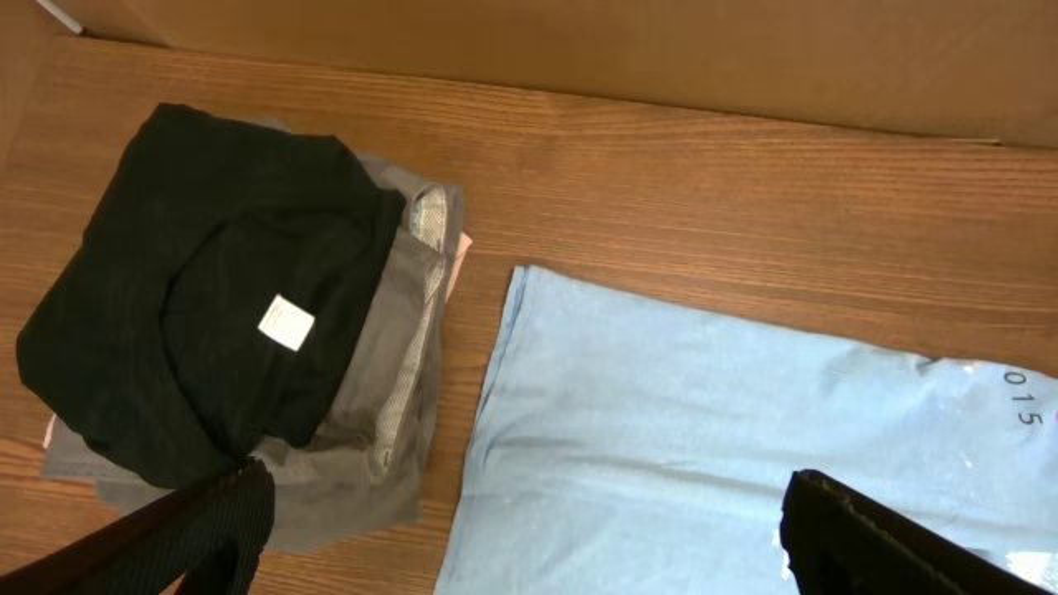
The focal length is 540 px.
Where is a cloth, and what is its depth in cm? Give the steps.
Pixel: (228, 225)
Edge pixels: (121, 464), (308, 137)
Size in pixels = √((308 - 121)² + (464 - 137)²) = 377 px
True size ≈ 24.0 cm
Distance = focal length × true size / size in pixels = 540 × 24.0 / 377 = 34.4 cm
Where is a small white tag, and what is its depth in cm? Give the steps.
Pixel: (288, 321)
Edge pixels: (266, 311), (306, 335)
Size in pixels = √((306 - 266)² + (335 - 311)²) = 47 px
True size ≈ 3.1 cm
Distance = focal length × true size / size in pixels = 540 × 3.1 / 47 = 35.6 cm
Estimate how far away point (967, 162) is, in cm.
49.4
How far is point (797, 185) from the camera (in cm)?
48.9
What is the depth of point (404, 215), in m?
0.383
